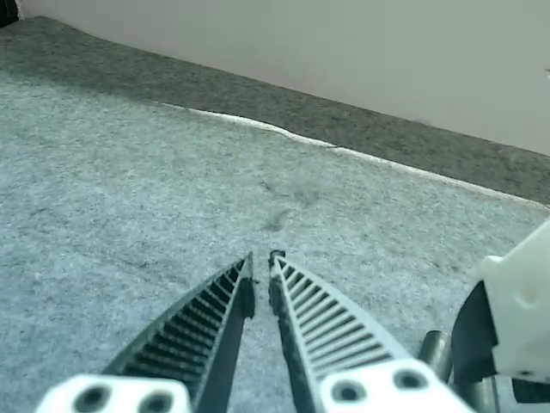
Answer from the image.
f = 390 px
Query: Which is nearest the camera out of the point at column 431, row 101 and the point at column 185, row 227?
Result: The point at column 185, row 227
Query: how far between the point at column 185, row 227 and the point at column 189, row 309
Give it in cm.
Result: 17.5 centimetres
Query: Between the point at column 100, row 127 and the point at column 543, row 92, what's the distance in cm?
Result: 42.6 centimetres
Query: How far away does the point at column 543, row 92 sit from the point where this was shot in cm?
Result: 38.4 centimetres
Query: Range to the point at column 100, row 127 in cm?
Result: 34.9 centimetres
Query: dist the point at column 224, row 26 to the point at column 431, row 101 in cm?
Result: 24.5 centimetres
